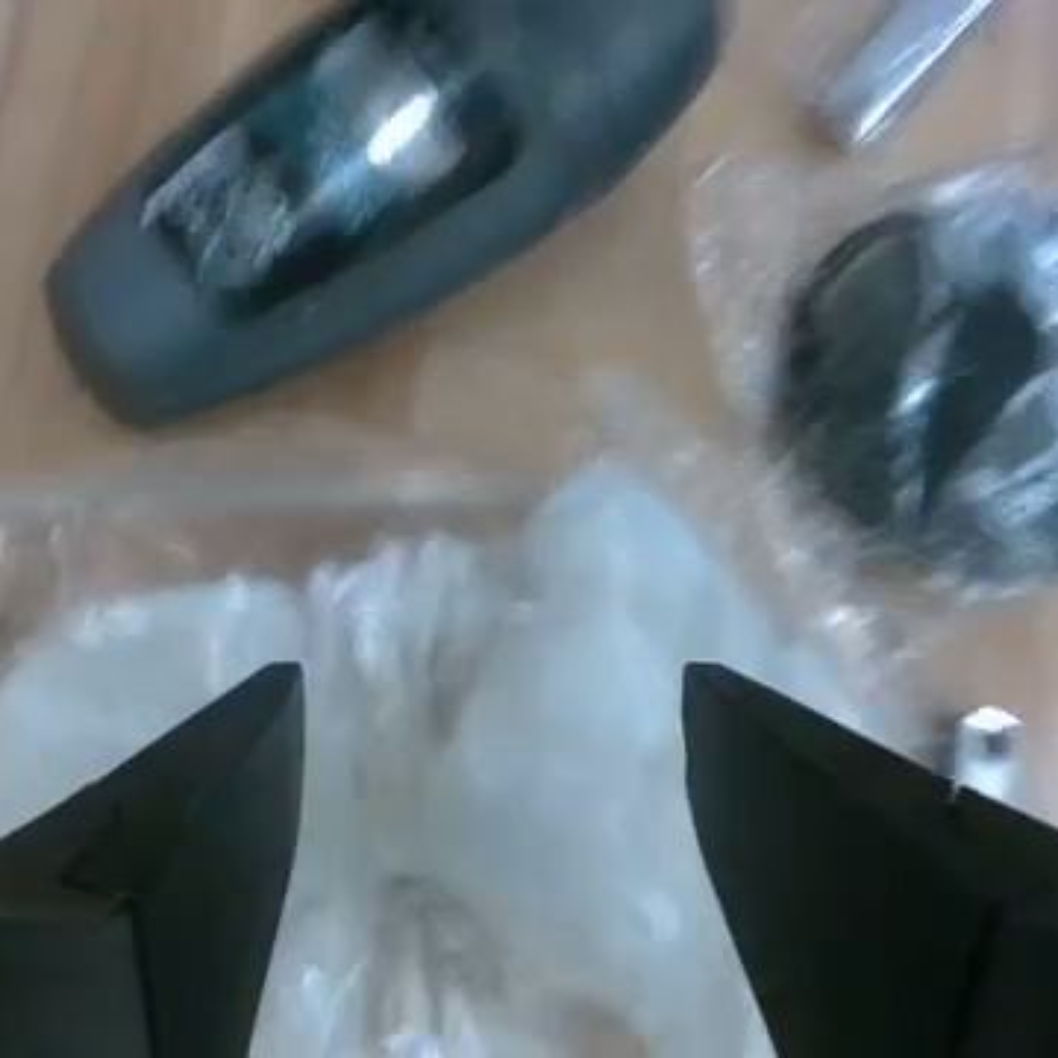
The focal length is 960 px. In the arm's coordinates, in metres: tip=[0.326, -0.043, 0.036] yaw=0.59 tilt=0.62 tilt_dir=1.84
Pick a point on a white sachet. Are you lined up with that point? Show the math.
White sachet: at (415, 736)
Where the gripper would land if lowered vertically: (451, 715)
Gap right in the picture: about -0.004 m
Gap up in the picture: about -0.003 m
Picture right, in the arm's axes = (cos(yaw), sin(yaw)) = (cos(0.59), sin(0.59)) = (0.831, 0.556)
Picture up, in the arm's axes = (-sin(yaw), cos(yaw)) = (-0.556, 0.831)
Move = gap right * picture right + gap up * picture up = -0.004 * (0.831, 0.556) + (-0.003) * (-0.556, 0.831) = (-0.002, -0.005) m
Target = tip + move = (0.326, -0.043) + (-0.002, -0.005) = (0.324, -0.048) m
Length of the move = sqrt((-0.002)^2 + (-0.005)^2) = 0.005 m
Lined up (within 0.02 m)? 0.005 < 0.02, so yes
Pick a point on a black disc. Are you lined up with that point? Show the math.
Black disc: at (988, 368)
Where the gripper would land if lowered vertically: (451, 715)
Gap right in the picture: about 0.107 m
Gap up in the picture: about 0.066 m
Picture right, in the arm's axes = (cos(yaw), sin(yaw)) = (cos(0.59), sin(0.59)) = (0.831, 0.556)
Picture up, in the arm's axes = (-sin(yaw), cos(yaw)) = (-0.556, 0.831)
Move = gap right * picture right + gap up * picture up = 0.107 * (0.831, 0.556) + 0.066 * (-0.556, 0.831) = (0.052, 0.114) m
Target = tip + move = (0.326, -0.043) + (0.052, 0.114) = (0.378, 0.071) m
Length of the move = sqrt(0.052^2 + 0.114^2) = 0.125 m
Lined up (within 0.02 m)? 0.125 >= 0.02, so no
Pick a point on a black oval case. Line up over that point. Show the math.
Black oval case: at (371, 163)
Where the gripper would land if lowered vertically: (451, 715)
Gap right in the picture: about -0.015 m
Gap up in the picture: about 0.075 m
Picture right, in the arm's axes = (cos(yaw), sin(yaw)) = (cos(0.59), sin(0.59)) = (0.831, 0.556)
Picture up, in the arm's axes = (-sin(yaw), cos(yaw)) = (-0.556, 0.831)
Move = gap right * picture right + gap up * picture up = -0.015 * (0.831, 0.556) + 0.075 * (-0.556, 0.831) = (-0.054, 0.054) m
Target = tip + move = (0.326, -0.043) + (-0.054, 0.054) = (0.272, 0.011) m
Length of the move = sqrt((-0.054)^2 + 0.054^2) = 0.076 m
Lined up already (within 0.02 m)? 0.076 >= 0.02, so no
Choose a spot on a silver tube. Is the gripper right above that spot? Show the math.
Silver tube: at (900, 60)
Where the gripper would land if lowered vertically: (451, 715)
Gap right in the picture: about 0.104 m
Gap up in the picture: about 0.140 m
Picture right, in the arm's axes = (cos(yaw), sin(yaw)) = (cos(0.59), sin(0.59)) = (0.831, 0.556)
Picture up, in the arm's axes = (-sin(yaw), cos(yaw)) = (-0.556, 0.831)
Move = gap right * picture right + gap up * picture up = 0.104 * (0.831, 0.556) + 0.140 * (-0.556, 0.831) = (0.009, 0.174) m
Target = tip + move = (0.326, -0.043) + (0.009, 0.174) = (0.335, 0.131) m
Length of the move = sqrt(0.009^2 + 0.174^2) = 0.174 m
Lined up (within 0.02 m)? 0.174 >= 0.02, so no
